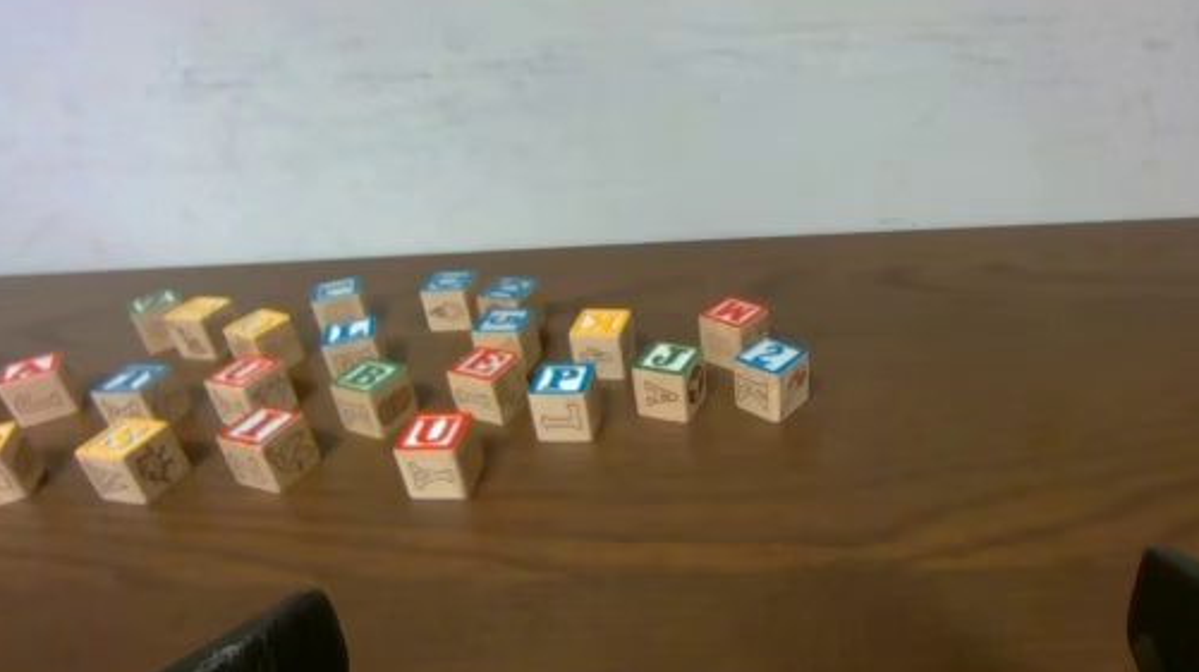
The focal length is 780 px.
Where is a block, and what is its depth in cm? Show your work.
Pixel: (132, 457)
Opposite edges: (110, 427), (158, 493)
Span in the image = √((158 − 110)² + (493 − 427)²) = 82 px
Real span ≈ 4.1 cm
Distance = focal length × real span ÷ span in the image = 780 × 4.1 ÷ 82 = 39.0 cm
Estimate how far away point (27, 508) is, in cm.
38.9
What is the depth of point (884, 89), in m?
0.561
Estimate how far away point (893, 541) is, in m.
0.332
